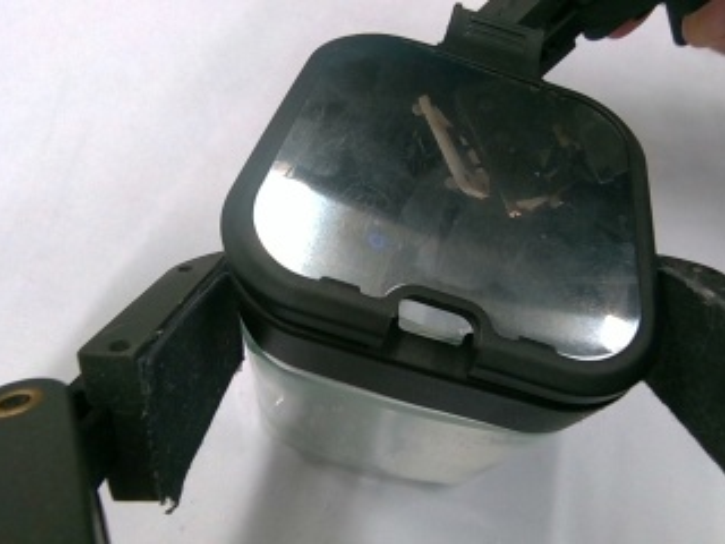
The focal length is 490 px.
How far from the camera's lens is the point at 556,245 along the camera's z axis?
0.080 m

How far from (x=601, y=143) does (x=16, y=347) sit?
6.65 inches

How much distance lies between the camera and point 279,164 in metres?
0.084

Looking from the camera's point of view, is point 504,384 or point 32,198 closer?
point 504,384

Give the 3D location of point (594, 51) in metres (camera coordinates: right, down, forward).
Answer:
(0.132, -0.125, 0.271)

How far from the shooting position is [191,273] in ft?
0.296

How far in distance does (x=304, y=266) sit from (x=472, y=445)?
48 mm

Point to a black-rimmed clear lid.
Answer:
(449,193)

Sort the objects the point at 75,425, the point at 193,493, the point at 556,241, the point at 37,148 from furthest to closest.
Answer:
the point at 37,148, the point at 193,493, the point at 556,241, the point at 75,425

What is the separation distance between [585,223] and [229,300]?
2.55 inches

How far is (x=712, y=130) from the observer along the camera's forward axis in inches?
9.70

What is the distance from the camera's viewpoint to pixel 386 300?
72 mm

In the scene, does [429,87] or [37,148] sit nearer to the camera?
[429,87]

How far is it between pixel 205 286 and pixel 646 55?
0.296 meters

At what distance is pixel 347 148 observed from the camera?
8.6 centimetres

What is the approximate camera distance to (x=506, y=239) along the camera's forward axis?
0.262ft

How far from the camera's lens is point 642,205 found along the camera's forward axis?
0.282 ft

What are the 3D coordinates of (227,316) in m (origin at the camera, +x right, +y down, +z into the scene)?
(-0.024, 0.008, 0.091)
